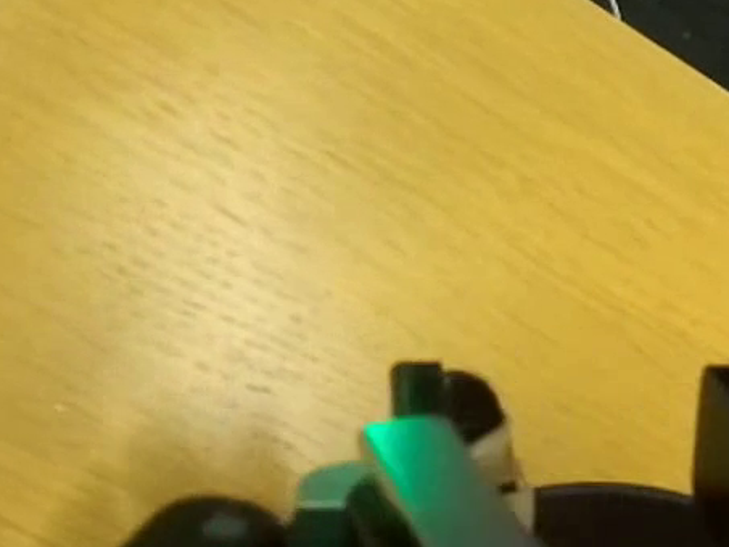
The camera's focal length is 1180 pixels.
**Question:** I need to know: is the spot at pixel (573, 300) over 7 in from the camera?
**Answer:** yep

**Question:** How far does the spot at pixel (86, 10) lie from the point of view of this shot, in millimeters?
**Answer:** 258

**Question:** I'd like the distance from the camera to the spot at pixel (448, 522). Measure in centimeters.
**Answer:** 11

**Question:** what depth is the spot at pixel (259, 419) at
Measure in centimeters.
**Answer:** 26

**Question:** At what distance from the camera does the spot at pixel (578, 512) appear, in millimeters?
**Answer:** 215

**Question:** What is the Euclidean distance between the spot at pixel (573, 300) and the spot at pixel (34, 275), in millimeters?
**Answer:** 129

